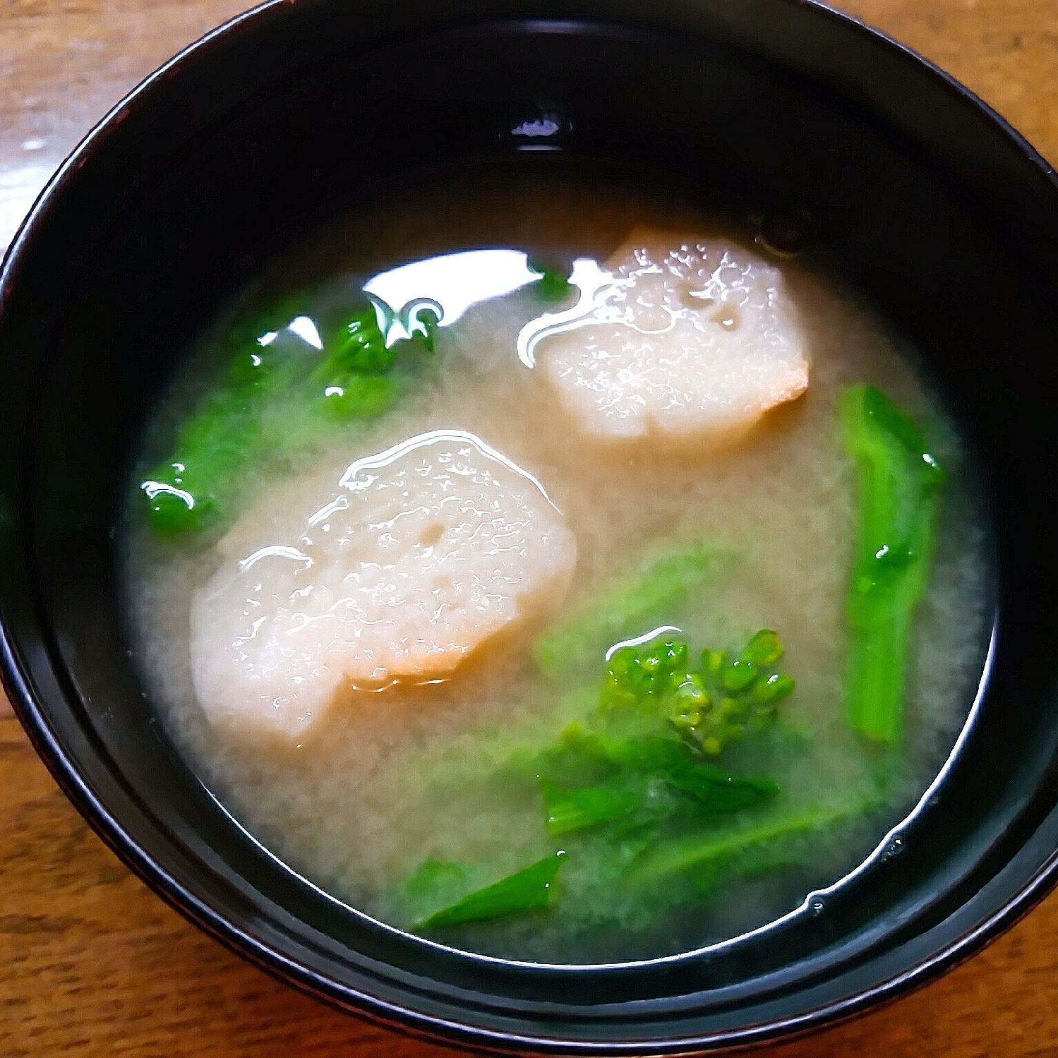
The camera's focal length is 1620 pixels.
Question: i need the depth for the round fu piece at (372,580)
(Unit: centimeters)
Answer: I'd estimate 14.5 centimeters.

